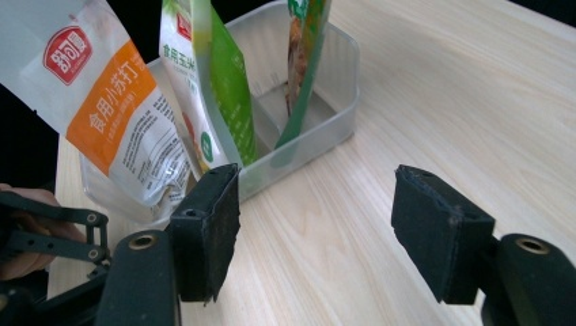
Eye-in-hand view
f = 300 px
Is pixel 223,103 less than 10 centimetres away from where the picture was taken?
No

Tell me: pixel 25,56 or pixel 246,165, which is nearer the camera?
Pixel 25,56

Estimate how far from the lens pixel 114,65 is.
22.1 centimetres

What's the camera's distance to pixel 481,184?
24.4 centimetres

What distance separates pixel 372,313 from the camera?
20.8 centimetres

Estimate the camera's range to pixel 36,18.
16.1 centimetres

